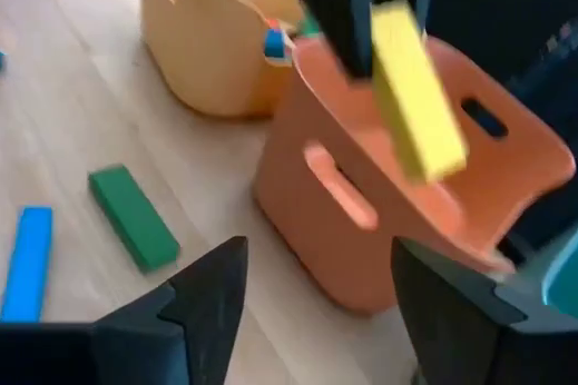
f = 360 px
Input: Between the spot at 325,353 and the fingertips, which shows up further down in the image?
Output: In the image, the spot at 325,353 appears further down.
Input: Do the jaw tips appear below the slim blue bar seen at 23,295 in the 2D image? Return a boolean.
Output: False.
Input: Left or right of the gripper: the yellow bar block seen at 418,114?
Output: Right.
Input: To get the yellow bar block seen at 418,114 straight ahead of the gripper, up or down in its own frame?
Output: Move the gripper up.
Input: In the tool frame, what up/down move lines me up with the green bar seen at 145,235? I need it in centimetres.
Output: Move the gripper 5.0 centimetres down.
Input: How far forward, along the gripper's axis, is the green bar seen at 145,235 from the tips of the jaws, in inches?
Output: Still 3.9 inches.
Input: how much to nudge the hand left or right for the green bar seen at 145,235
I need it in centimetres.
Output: About 9.6 centimetres left, I think.
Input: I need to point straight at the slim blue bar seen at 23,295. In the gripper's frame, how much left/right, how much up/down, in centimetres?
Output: Shift 13.2 centimetres left and 5.0 centimetres down.
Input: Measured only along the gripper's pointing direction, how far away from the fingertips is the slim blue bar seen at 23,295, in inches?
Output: 1.6 inches along the approach axis.
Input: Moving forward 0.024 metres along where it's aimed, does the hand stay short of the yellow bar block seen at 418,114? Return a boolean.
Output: True
